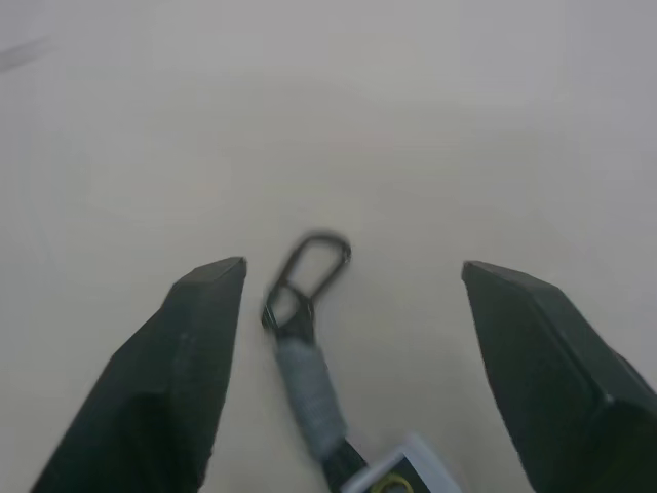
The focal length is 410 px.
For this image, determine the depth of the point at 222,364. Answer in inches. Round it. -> 3
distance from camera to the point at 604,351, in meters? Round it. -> 0.06
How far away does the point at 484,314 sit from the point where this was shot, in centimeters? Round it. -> 9
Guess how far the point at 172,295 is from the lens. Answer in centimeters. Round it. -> 7
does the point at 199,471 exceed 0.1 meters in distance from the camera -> No.
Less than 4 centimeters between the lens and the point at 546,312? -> No.
